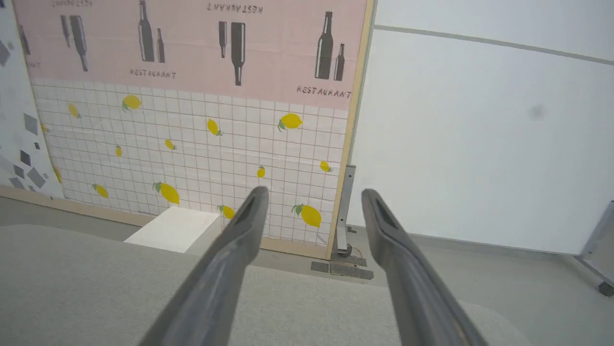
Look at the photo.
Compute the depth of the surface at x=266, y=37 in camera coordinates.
0.731 m
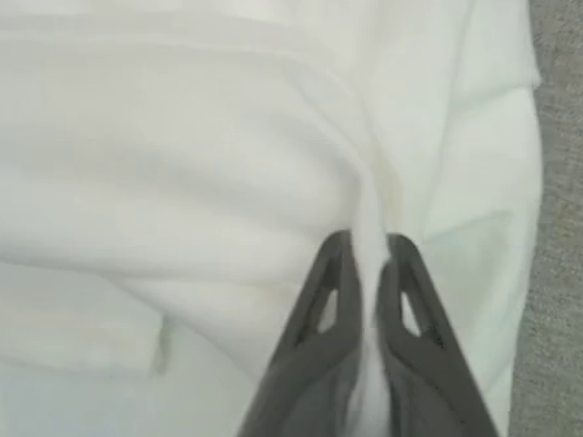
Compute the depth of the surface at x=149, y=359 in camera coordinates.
0.149 m
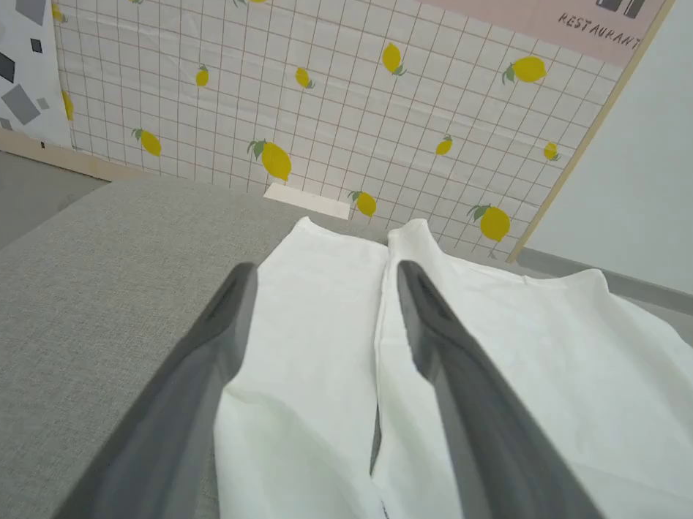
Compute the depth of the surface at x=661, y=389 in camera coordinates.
0.345 m
